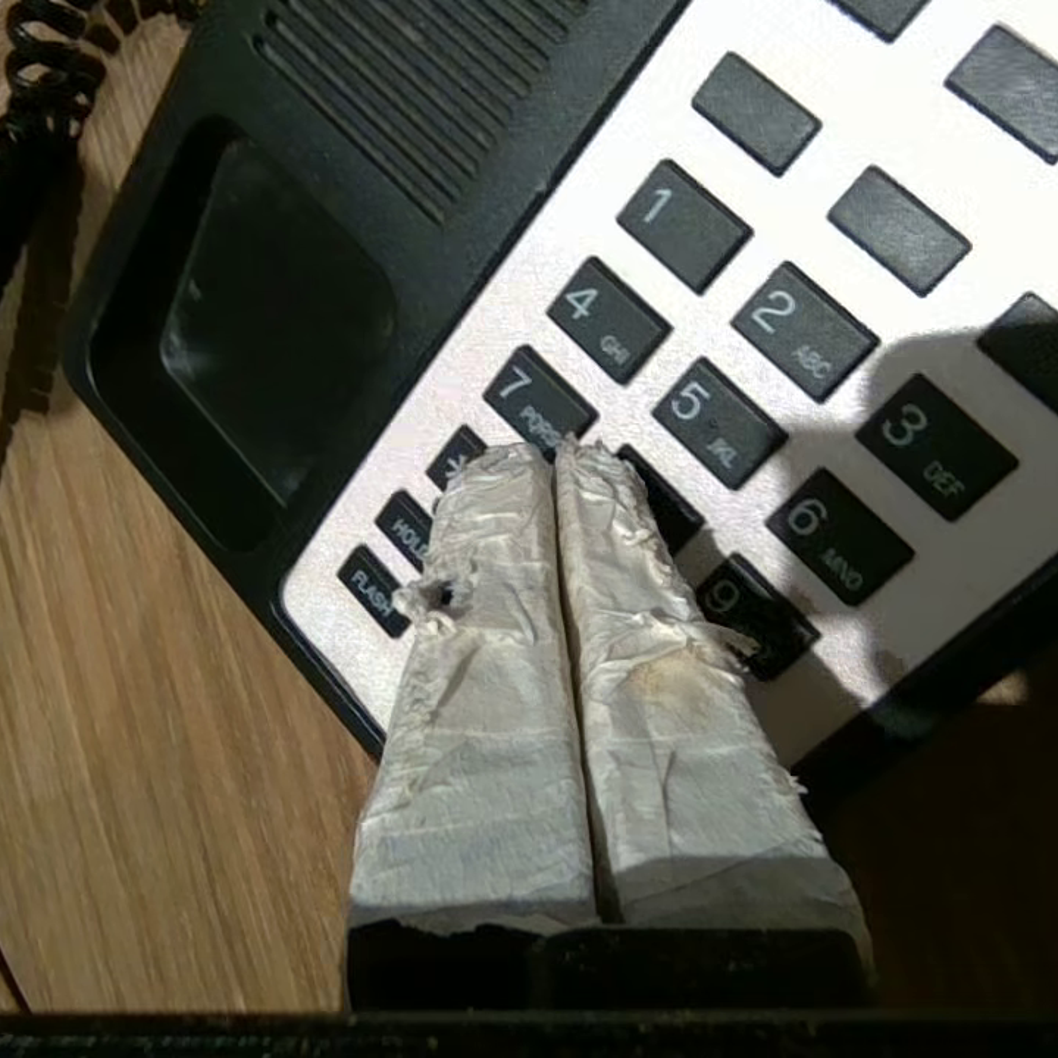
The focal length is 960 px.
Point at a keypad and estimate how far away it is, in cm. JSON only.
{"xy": [706, 413], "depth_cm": 12.0}
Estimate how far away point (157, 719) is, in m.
0.217
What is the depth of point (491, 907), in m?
0.070
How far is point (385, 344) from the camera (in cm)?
14.8
